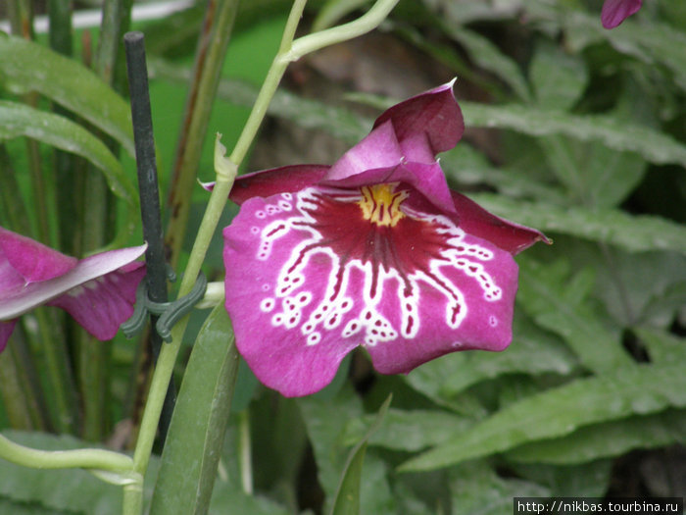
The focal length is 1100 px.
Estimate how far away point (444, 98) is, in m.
0.26
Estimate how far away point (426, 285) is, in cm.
25.4
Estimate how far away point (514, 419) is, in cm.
39.6
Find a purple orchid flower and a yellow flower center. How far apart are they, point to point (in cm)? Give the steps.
Purple orchid flower: at (367, 256), depth ≈ 25.6 cm
Yellow flower center: at (382, 204), depth ≈ 26.1 cm
Difference across the image ≈ 1.3 cm
Depth difference = 26.1 - 25.6 = 0.5 cm
Distance = √(difference across the image² + depth difference²) = √(1.3² + 0.5²) = 1.4 cm
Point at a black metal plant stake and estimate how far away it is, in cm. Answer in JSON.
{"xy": [147, 197], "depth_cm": 26.6}
